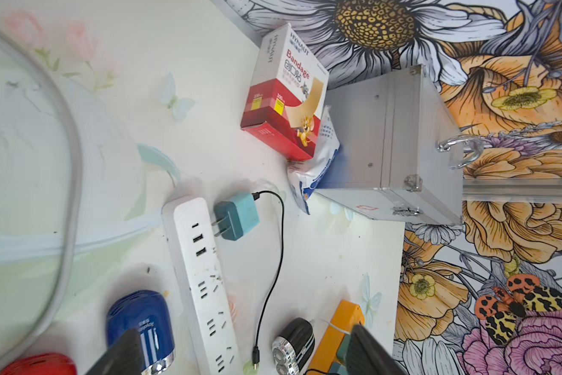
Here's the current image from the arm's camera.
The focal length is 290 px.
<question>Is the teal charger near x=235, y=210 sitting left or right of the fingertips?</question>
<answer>I'd say left.</answer>
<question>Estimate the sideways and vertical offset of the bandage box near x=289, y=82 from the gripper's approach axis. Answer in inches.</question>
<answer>To center the bandage box near x=289, y=82 on the tool axis, the gripper moves 2.1 in right and 1.2 in up.</answer>
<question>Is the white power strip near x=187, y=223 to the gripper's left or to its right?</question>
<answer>Left.</answer>
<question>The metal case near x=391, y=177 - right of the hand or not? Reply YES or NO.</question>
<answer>YES.</answer>
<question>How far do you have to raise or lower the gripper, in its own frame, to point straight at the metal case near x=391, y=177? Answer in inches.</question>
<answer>The gripper's vertical error to the metal case near x=391, y=177, expressed in its own frame, is 2.7 in down.</answer>
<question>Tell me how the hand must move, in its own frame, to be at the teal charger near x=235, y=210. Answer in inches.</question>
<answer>Move the gripper 0.5 in left, 3.3 in down and 8.4 in forward.</answer>
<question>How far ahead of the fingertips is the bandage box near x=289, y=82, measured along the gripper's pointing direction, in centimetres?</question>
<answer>31.3 cm in the pointing direction.</answer>
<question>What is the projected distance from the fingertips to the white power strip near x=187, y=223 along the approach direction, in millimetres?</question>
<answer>173 mm in the pointing direction.</answer>
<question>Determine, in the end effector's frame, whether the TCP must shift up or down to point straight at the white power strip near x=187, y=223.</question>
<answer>Move the gripper down.</answer>
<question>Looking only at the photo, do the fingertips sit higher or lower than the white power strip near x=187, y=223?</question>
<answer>The fingertips are lower in the photo.</answer>
